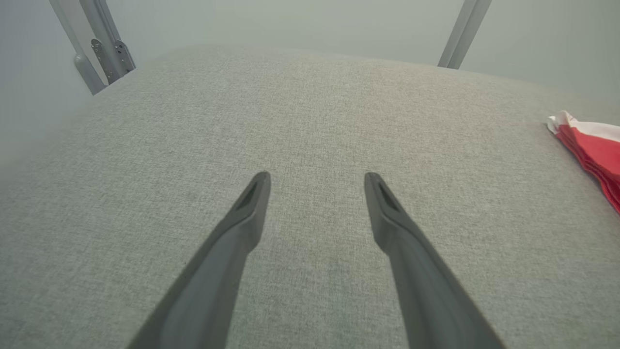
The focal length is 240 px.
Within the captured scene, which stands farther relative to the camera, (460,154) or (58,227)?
(460,154)

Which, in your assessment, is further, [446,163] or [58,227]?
[446,163]

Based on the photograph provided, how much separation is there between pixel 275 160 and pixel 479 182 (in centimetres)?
16.1

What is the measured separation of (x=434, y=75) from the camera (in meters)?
0.314

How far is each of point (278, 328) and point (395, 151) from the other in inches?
6.04

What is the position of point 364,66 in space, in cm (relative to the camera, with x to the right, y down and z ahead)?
(7.4, -13.8, 32.2)

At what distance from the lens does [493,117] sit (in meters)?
0.249

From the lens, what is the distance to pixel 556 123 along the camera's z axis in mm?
245

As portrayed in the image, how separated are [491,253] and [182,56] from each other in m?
0.392

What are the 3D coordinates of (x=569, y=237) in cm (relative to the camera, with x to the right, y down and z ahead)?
(18.1, 4.9, 15.6)

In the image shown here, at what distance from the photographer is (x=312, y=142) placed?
0.202 meters

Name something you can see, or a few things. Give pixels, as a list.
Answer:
- garment (593,143)

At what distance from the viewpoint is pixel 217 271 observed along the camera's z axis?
6.6 cm

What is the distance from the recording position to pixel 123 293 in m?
0.121

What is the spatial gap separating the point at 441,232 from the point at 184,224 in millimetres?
166

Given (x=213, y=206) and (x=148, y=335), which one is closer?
(x=148, y=335)

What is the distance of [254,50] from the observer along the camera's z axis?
339mm

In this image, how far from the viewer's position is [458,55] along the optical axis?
67.4 cm
